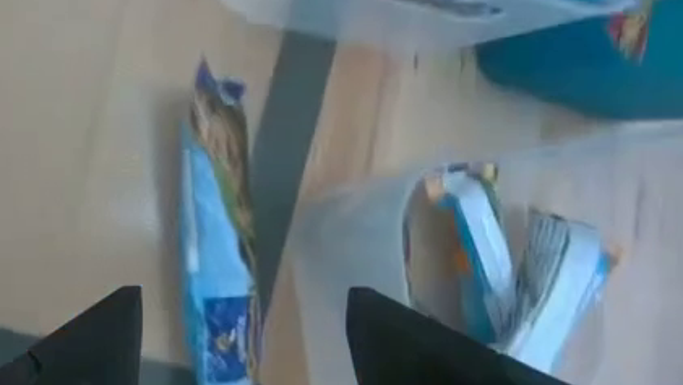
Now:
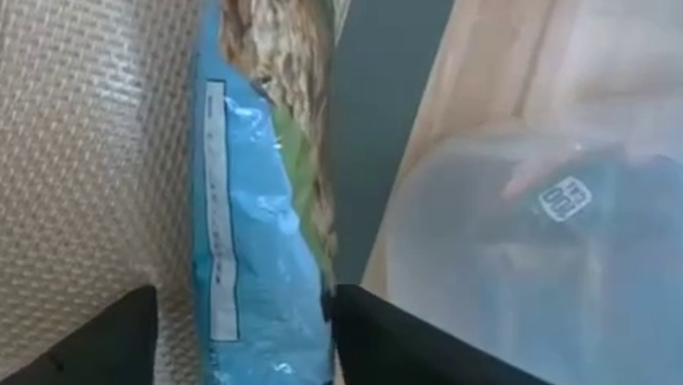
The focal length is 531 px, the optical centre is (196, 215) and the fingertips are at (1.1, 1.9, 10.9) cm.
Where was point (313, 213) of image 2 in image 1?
[234, 209]
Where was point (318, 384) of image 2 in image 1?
[241, 295]
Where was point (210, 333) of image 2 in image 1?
[186, 268]
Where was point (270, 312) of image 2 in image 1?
[214, 256]
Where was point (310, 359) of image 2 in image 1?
[236, 281]
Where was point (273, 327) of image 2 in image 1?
[216, 263]
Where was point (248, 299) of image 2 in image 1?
[204, 250]
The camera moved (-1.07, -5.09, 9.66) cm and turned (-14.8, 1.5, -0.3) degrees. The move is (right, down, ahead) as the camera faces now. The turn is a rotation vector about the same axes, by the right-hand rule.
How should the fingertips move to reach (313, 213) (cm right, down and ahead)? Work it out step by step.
Same point in image 1: (234, 209)
Lens distortion: small
Corrected for the turn = (234, 209) rotated by (14.8, -1.5, 0.3) degrees = (222, 69)
Disparity in y = 69 - 213 = -144 px
Pixels from centre = 69 - 215 = -146 px
Depth = (focal length * move down - pixels from centre * move ahead) / disparity = (531 * (-5.09) - (-146) * 9.66) / (-144) = (-2702.79 - (-1410.36)) / (-144) = -1292.43 / (-144) = 9.0 cm
Right of the camera = (x - centre x) * depth / focal length = (313 - 196) * 9.0 / 531 = 2.0 cm
Down from the camera = (y - centre y) * depth / focal length = (213 - 215) * 9.0 / 531 = 0.0 cm
Offset = (right, down, depth) - fingertips = (2.0, 0.0, 9.0) - (1.1, 1.9, 10.9) = (0.9, -1.9, -1.9) cm
Between the fingers? no
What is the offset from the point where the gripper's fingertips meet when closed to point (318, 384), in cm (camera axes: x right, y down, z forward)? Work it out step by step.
Same point in image 1: (241, 295)
Lens distortion: small
Corrected for the turn = (241, 295) rotated by (14.8, -1.5, 0.3) degrees = (227, 157)
Disparity in y = 157 - 384 = -227 px
Pixels from centre = 157 - 215 = -58 px
Depth = (focal length * move down - pixels from centre * move ahead) / disparity = (531 * (-5.09) - (-58) * 9.66) / (-227) = (-2702.79 - (-560.28)) / (-227) = -2142.51 / (-227) = 9.4 cm
Right of the camera = (x - centre x) * depth / focal length = (318 - 196) * 9.4 / 531 = 2.2 cm
Down from the camera = (y - centre y) * depth / focal length = (384 - 215) * 9.4 / 531 = 3.0 cm
Offset = (right, down, depth) - fingertips = (2.2, 3.0, 9.4) - (1.1, 1.9, 10.9) = (1.1, 1.1, -1.5) cm
Between the fingers? yes
